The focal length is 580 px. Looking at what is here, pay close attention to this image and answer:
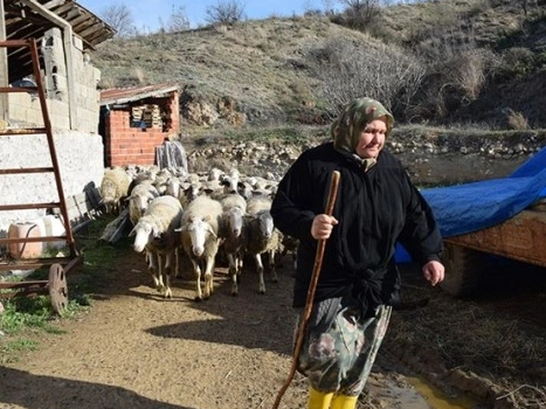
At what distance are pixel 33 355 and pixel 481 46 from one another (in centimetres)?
3343

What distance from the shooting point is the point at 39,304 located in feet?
20.3

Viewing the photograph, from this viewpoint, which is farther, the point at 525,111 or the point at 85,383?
the point at 525,111

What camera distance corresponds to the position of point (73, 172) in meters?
11.1

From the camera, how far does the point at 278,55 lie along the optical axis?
121 feet

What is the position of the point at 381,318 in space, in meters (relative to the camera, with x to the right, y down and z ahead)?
(0.60, 0.62, 3.19)

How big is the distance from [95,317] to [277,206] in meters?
3.70

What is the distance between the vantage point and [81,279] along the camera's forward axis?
7483 millimetres

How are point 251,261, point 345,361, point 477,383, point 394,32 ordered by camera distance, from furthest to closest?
point 394,32 → point 251,261 → point 477,383 → point 345,361

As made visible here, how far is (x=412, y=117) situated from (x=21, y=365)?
84.0 ft

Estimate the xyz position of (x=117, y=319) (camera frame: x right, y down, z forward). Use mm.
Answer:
(-1606, 1190, 6038)

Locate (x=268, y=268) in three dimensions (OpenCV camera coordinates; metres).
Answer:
(-0.07, 0.93, 8.51)

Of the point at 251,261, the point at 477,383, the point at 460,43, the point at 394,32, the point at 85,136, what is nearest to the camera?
the point at 477,383

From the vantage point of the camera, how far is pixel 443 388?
14.1 feet

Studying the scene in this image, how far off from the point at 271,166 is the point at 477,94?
13.3 m

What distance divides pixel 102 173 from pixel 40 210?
4320mm

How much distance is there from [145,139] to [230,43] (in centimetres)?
2086

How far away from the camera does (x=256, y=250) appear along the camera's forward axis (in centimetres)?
763

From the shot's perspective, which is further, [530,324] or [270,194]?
[270,194]

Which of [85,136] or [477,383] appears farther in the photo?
[85,136]

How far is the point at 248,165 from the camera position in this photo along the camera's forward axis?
66.7 ft

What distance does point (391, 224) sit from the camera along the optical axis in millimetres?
3112

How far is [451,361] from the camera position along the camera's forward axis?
466 cm
